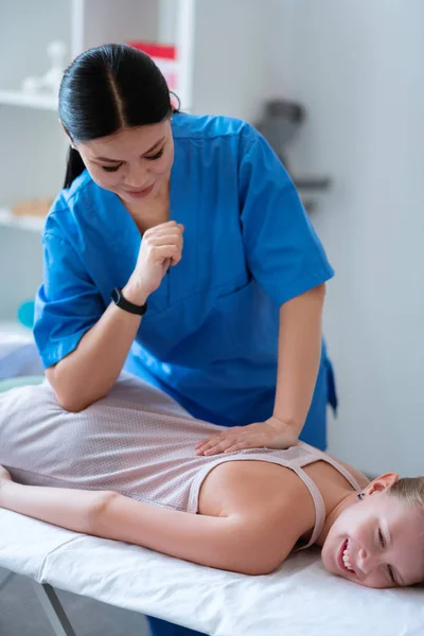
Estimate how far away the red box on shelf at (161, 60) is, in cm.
240.8
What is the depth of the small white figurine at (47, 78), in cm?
267.0
